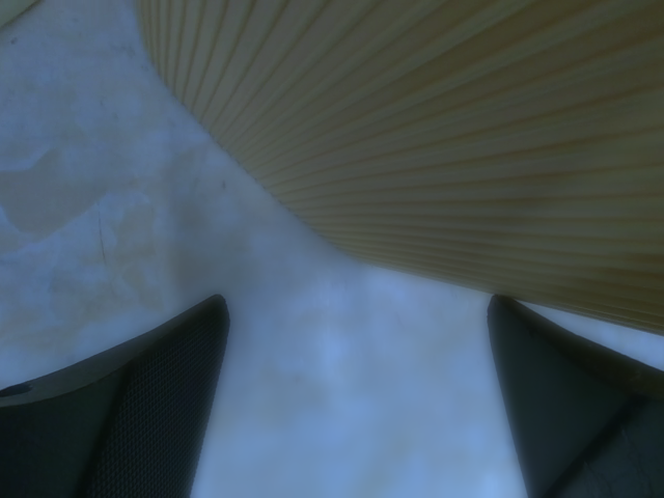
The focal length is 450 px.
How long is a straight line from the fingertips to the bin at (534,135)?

Approximately 8.4cm.

